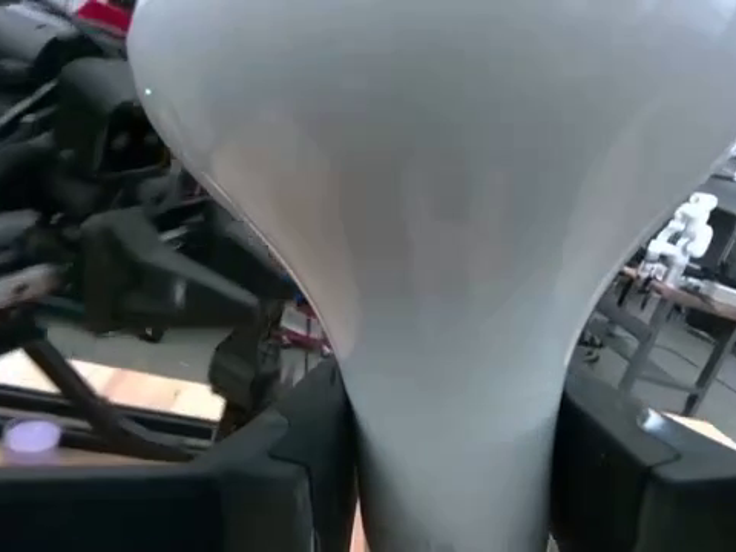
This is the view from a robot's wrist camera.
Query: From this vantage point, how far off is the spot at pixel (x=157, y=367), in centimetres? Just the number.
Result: 207.1
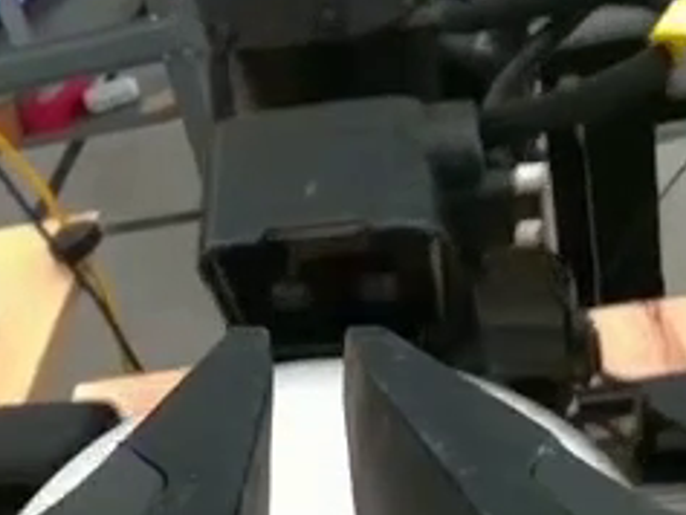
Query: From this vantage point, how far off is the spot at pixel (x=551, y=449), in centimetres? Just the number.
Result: 7.6
